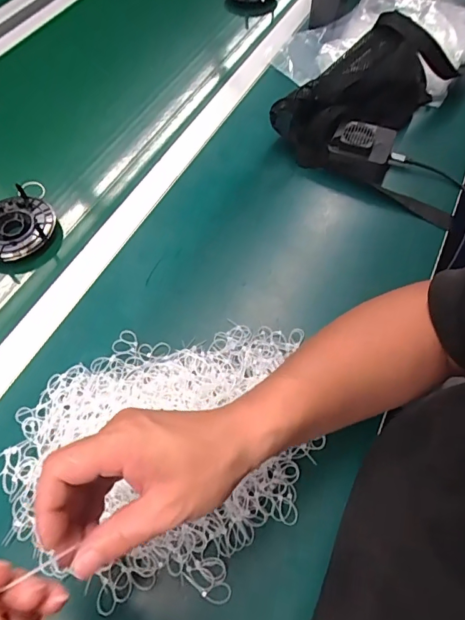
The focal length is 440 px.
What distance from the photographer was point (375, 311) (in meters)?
0.379

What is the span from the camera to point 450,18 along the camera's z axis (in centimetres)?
72.4

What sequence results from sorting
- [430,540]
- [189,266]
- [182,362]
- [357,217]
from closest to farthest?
[430,540] → [182,362] → [189,266] → [357,217]

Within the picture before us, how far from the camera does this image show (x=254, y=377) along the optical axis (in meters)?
0.439

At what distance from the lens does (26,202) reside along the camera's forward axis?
54.9cm

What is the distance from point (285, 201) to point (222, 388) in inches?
10.73

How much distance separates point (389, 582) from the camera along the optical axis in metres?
0.285

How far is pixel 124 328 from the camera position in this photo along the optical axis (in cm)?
47.8

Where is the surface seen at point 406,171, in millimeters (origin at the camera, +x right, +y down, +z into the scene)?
(238, -189, 601)

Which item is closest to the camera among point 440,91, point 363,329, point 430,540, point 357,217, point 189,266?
point 430,540

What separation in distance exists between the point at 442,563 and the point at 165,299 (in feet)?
1.136

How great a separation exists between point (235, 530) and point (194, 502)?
14.2 cm

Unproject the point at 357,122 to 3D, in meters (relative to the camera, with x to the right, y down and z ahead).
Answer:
(0.169, -0.253, 0.589)

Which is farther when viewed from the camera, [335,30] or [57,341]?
[335,30]

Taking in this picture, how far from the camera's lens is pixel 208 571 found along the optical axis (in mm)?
369

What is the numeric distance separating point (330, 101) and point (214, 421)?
48.6 centimetres

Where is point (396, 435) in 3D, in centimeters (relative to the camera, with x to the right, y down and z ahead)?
(13.0, 9.9, 35.7)

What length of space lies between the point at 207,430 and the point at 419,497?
14.2 centimetres

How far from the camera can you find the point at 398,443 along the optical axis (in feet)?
1.145

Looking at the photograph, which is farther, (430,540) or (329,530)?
(329,530)

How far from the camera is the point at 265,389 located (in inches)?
12.48

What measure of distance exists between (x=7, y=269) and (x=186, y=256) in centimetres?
22.0
